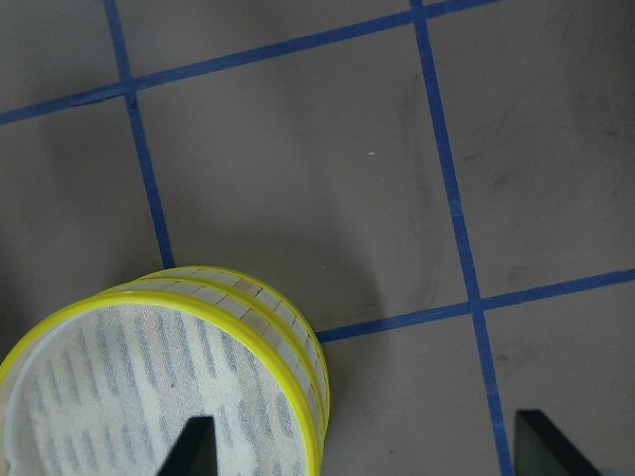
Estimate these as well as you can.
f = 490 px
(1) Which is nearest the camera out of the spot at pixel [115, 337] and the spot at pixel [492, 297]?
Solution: The spot at pixel [115, 337]
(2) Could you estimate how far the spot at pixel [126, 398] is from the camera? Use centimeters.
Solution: Around 33.6 centimeters
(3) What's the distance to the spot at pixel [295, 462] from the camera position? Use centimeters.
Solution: Around 32.9 centimeters
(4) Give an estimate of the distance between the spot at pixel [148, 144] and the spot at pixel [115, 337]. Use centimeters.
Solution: Around 16.4 centimeters
